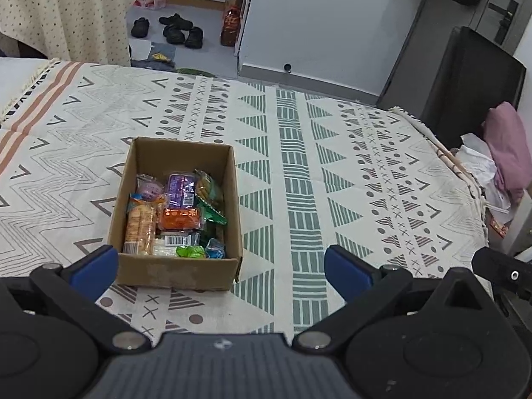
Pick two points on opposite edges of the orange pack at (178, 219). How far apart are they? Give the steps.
True size: about 5.5 cm
Opposite edges: (159, 220), (200, 218)
Size in pixels = sqrt((200 - 159)^2 + (220 - 218)^2) = 41 px
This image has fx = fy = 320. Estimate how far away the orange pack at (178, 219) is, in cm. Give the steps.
Distance from the camera = focal length * true size / size in pixels = 320 * 5.5 / 41 = 42.9 cm
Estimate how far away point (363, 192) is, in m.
0.588
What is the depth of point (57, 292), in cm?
7.5
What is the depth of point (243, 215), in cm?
50.4
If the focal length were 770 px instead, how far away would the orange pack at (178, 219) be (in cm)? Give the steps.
Distance from the camera = focal length * true size / size in pixels = 770 * 5.5 / 41 = 103.3 cm
